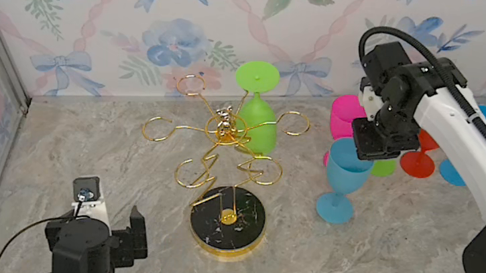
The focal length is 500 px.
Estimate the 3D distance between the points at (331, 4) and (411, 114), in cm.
48.1
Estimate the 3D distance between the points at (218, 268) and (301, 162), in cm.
31.6
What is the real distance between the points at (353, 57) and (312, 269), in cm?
52.0
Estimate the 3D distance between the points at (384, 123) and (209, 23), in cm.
50.1
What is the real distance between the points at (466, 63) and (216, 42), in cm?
59.4
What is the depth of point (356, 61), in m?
1.189
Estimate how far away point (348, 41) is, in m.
1.142
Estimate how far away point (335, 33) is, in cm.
112.6
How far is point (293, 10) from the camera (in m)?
1.081
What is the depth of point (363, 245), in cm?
98.8
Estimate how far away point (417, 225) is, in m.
1.016
